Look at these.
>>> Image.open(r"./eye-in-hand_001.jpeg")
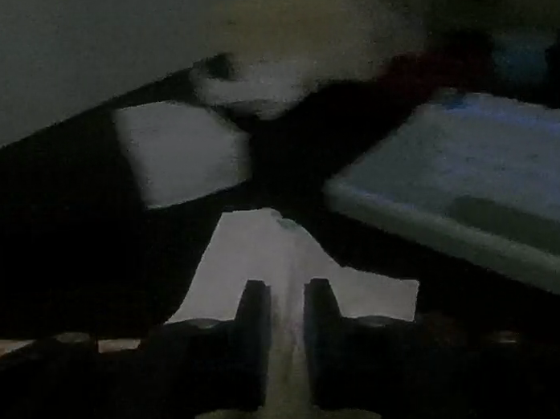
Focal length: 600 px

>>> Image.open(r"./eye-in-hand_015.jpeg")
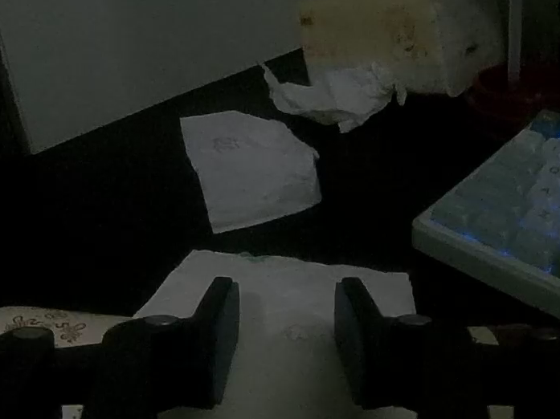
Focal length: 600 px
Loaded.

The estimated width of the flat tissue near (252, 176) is 0.072 metres.
